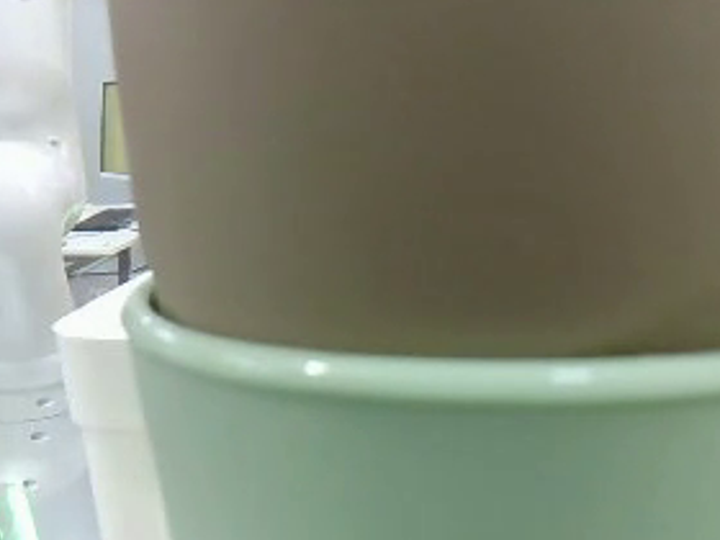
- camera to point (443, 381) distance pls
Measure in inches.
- 2.3 inches from the camera.
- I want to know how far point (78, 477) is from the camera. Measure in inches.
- Depth: 32.8 inches.
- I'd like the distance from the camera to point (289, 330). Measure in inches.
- The camera is 2.6 inches from point (289, 330).
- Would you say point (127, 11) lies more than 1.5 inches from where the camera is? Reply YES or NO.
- YES
